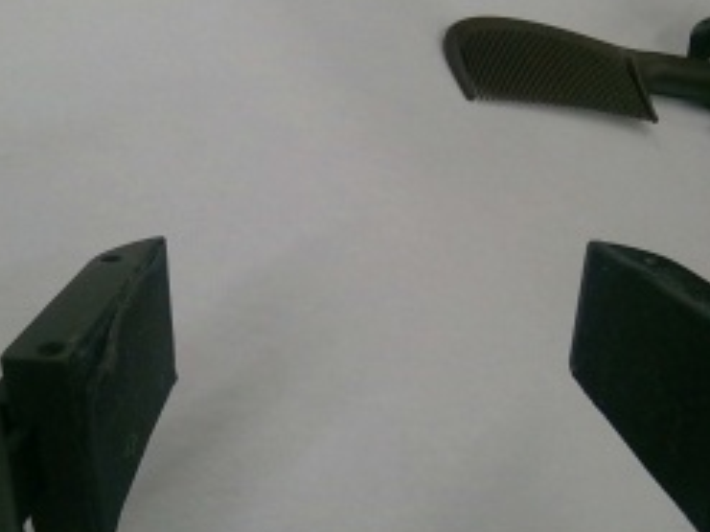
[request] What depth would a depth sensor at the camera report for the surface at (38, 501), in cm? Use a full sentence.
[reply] Measured from the camera, the surface at (38, 501) is 7 centimetres away.
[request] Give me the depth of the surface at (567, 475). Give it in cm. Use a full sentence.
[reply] In this image, the depth of the surface at (567, 475) is roughly 18 centimetres.
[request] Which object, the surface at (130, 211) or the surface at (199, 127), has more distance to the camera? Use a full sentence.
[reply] Between the surface at (130, 211) and the surface at (199, 127), the more distant from the lens is the surface at (199, 127).
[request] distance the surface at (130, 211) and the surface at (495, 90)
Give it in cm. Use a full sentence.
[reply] The surface at (495, 90) lies at a distance from the surface at (130, 211) of about 17 centimetres.
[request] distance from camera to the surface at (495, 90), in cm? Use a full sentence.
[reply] The z-distance from the camera to the surface at (495, 90) is 27 centimetres.
